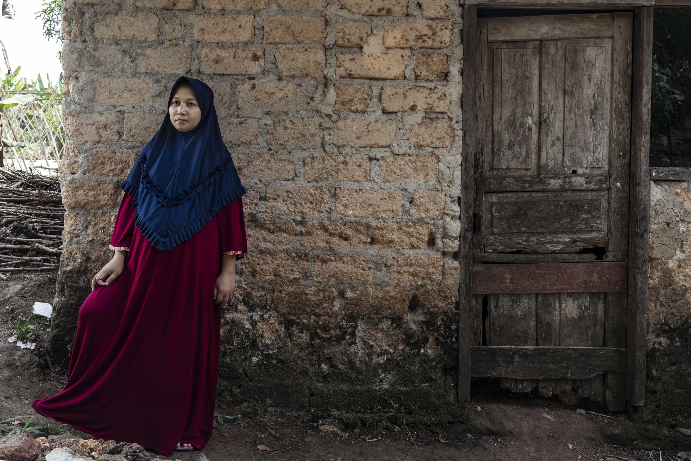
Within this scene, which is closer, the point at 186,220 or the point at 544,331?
the point at 186,220

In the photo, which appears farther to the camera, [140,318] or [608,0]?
[608,0]

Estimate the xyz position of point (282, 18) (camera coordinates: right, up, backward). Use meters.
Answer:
(-0.35, 1.17, -2.88)

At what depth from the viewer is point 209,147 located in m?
2.50

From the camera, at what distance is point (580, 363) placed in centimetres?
315

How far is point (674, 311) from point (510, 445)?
1.27 metres

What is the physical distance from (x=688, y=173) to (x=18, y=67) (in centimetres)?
806

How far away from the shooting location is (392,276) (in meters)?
3.00

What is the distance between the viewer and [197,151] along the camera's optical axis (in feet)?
8.05

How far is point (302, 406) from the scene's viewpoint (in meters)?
3.05

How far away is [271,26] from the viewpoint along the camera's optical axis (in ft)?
9.47

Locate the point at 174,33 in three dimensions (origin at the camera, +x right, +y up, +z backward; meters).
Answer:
(-0.94, 1.09, -2.88)

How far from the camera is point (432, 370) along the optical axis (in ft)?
10.1

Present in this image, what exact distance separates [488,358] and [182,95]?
89.2 inches

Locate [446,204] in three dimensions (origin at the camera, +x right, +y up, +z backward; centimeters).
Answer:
(57, 15, -297)

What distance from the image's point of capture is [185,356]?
8.12 feet

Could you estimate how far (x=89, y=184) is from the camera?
2936mm

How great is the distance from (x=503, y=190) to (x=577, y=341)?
105cm

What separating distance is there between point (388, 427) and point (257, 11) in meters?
2.46

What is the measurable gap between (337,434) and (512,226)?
5.17 feet
